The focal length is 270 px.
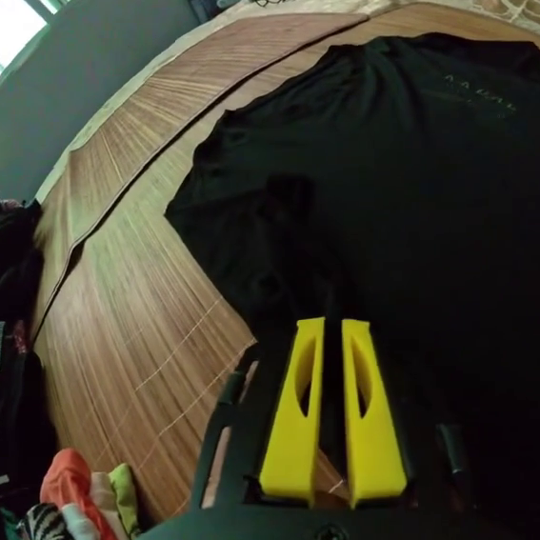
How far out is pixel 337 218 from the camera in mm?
240

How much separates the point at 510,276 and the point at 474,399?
102mm

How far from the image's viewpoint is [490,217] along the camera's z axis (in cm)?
17.8

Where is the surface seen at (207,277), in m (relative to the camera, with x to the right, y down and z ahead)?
(-0.066, 0.006, 0.282)

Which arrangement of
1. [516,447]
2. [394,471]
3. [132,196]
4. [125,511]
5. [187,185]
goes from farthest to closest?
1. [132,196]
2. [187,185]
3. [125,511]
4. [516,447]
5. [394,471]

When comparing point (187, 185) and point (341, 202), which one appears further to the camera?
point (187, 185)

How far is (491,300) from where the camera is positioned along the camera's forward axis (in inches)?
6.05

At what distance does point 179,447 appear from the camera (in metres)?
0.221

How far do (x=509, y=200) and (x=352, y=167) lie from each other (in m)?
0.154

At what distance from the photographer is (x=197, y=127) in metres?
0.435

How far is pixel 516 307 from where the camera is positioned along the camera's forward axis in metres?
0.142

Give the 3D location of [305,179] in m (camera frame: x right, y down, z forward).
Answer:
(0.033, -0.094, 0.275)

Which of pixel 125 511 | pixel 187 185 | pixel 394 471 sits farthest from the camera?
pixel 187 185

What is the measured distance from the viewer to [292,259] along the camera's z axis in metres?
0.238

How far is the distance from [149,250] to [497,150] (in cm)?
42.2

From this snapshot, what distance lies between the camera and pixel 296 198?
0.867ft

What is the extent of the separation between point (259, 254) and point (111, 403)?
0.851 feet

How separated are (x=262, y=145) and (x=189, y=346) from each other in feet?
0.815

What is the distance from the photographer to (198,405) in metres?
0.230

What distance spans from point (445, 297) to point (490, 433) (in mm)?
108

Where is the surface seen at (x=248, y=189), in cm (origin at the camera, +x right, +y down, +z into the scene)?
(-2.6, -9.0, 30.2)

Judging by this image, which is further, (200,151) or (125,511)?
(200,151)
